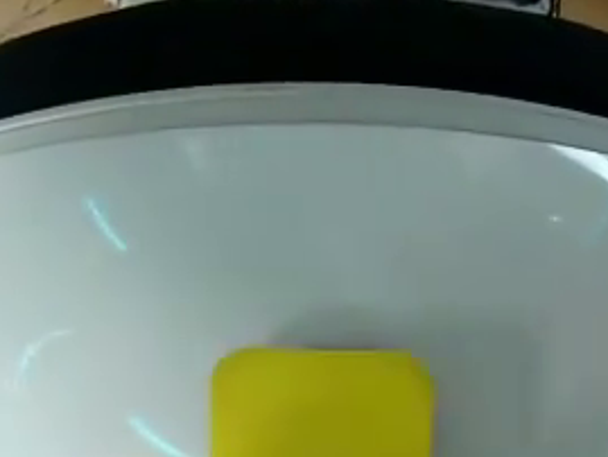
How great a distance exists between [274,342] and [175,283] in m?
0.034

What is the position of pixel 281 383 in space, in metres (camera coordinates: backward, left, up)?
(-0.089, 0.005, -0.030)

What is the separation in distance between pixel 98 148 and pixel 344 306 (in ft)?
0.319

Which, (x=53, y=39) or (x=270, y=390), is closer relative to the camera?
(x=270, y=390)

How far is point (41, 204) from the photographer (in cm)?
14.4

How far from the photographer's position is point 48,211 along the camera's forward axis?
143 mm

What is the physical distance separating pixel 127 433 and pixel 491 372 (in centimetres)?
10.5

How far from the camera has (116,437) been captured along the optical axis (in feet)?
0.388

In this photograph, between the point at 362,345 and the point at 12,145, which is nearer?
the point at 362,345

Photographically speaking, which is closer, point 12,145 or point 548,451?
point 548,451

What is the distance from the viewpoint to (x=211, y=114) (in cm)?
15.2

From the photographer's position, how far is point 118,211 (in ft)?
0.465

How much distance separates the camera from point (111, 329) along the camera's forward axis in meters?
0.129

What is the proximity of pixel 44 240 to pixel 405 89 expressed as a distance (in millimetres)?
128

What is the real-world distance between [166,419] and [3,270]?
0.253 ft

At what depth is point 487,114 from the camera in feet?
0.496

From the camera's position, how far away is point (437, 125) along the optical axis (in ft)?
0.489

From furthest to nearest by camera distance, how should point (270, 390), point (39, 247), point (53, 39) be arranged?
point (53, 39) → point (39, 247) → point (270, 390)

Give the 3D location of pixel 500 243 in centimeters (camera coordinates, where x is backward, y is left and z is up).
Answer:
(-13.5, -5.9, -0.2)

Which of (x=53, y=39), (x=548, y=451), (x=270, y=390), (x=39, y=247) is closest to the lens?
(x=270, y=390)

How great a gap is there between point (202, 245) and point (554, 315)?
107 millimetres

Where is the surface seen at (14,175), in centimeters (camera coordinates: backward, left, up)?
(-14.9, 10.3, 2.5)

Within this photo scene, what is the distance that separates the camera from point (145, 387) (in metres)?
0.123
